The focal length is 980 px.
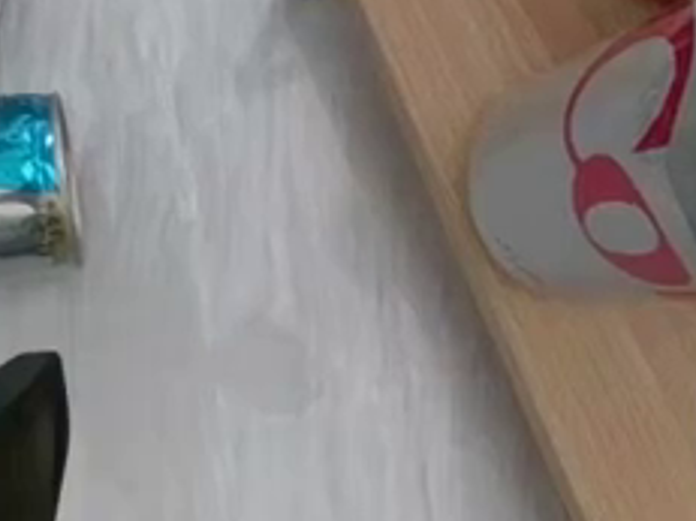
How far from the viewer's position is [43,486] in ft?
0.314

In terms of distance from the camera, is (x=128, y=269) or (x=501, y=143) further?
(x=128, y=269)

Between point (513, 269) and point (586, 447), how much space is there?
0.061 metres

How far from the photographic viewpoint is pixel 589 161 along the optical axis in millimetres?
204

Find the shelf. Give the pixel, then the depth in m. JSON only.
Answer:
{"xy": [601, 462], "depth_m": 0.291}

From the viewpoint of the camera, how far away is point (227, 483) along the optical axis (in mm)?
311

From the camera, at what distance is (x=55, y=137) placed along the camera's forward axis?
26.0 cm

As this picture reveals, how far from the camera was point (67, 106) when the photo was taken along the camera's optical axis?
306 millimetres

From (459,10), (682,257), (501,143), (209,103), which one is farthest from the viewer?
(209,103)

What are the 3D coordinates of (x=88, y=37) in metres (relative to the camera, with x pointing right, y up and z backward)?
(-0.084, 0.072, -0.309)

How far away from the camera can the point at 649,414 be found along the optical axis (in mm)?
295

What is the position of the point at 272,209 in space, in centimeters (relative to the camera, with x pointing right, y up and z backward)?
(-2.5, 1.7, -31.8)

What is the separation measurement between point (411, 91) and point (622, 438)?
0.119 meters

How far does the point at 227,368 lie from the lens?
0.313 metres

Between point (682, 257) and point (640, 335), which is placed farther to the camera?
point (640, 335)

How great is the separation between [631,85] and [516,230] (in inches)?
2.65

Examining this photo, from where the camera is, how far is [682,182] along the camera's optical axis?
17.7cm

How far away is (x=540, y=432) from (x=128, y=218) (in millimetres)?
143
